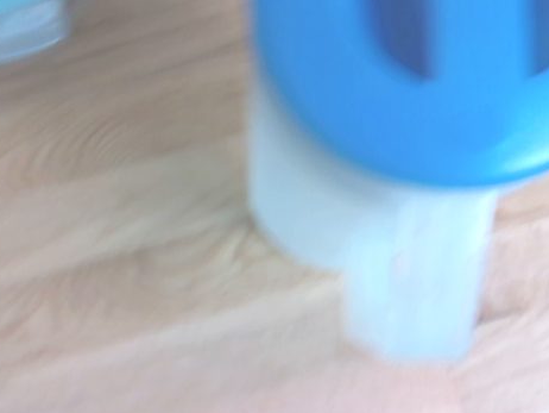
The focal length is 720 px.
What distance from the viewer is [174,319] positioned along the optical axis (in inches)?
17.01

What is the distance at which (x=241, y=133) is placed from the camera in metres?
0.456

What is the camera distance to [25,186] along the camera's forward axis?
441 millimetres

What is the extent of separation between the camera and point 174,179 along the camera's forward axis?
1.471 feet

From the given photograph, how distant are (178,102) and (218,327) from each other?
0.144 m

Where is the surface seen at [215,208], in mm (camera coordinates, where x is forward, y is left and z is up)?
(447, 37, -1)

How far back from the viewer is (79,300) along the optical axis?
430 millimetres

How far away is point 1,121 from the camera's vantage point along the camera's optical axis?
44.8 cm

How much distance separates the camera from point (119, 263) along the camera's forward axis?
0.437m

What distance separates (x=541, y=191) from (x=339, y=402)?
18.4 centimetres

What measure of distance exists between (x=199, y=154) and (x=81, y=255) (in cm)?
9.6

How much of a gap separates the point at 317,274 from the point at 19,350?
0.603 feet

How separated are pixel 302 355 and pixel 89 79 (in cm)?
21.8

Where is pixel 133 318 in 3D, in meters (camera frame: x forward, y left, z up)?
(0.431, 0.085, -0.067)

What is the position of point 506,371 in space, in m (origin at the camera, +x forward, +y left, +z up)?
(0.440, -0.139, -0.100)

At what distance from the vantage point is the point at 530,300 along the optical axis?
1.474ft

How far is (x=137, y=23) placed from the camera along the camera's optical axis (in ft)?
1.529

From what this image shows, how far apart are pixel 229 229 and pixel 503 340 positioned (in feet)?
0.588
